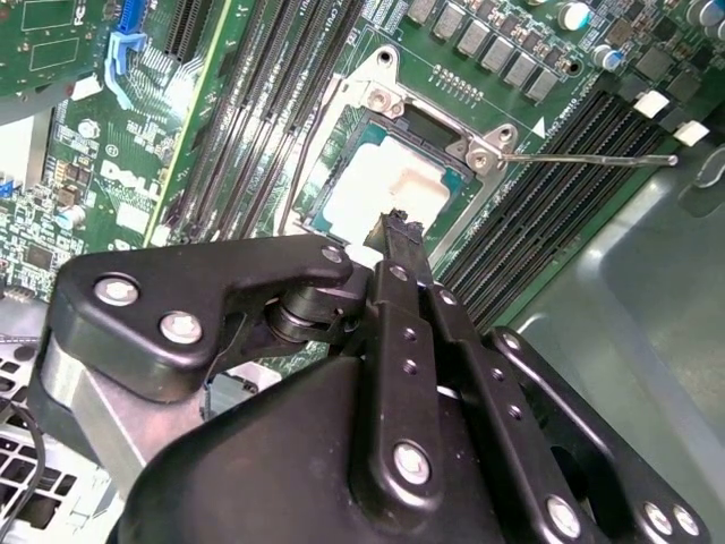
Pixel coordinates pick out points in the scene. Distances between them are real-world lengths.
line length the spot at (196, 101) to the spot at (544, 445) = 5 inches.
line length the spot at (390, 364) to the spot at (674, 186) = 6 inches.
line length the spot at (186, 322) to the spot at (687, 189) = 7 inches.
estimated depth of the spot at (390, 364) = 3 inches.
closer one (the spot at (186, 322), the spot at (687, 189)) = The spot at (186, 322).
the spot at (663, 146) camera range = 7 inches.
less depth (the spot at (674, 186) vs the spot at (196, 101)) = The spot at (196, 101).
